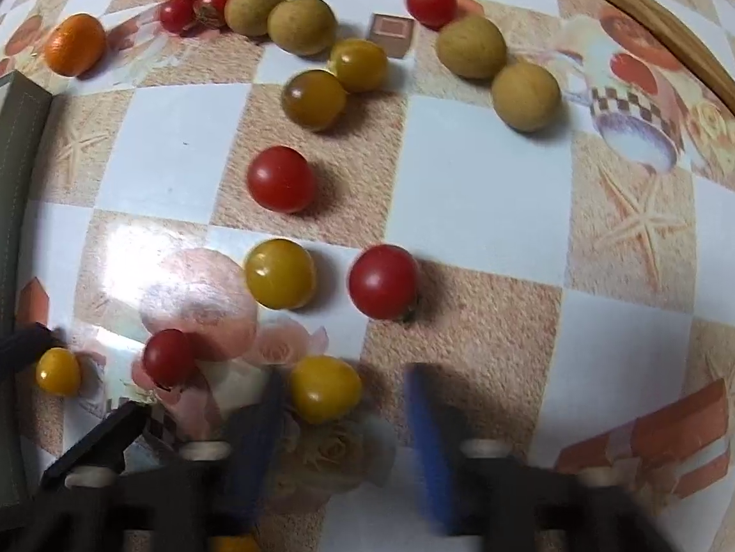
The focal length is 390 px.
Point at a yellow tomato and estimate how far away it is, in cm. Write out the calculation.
Position in the image: (326, 387)
Endpoints: (317, 356), (333, 419)
Size in the image = √((333 − 317)² + (419 − 356)²) = 65 px
Actual size ≈ 2.0 cm
Depth = focal length × actual size ÷ size in the image = 390 × 2.0 ÷ 65 = 12.0 cm
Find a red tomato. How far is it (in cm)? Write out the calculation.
Position in the image: (383, 283)
Endpoints: (382, 244), (382, 319)
Size in the image = 319 − 244 = 75 px
Actual size ≈ 2.2 cm
Depth = focal length × actual size ÷ size in the image = 390 × 2.2 ÷ 75 = 11.4 cm
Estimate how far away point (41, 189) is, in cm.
16.3
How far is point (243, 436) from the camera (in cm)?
8.5
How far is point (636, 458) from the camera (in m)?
0.11
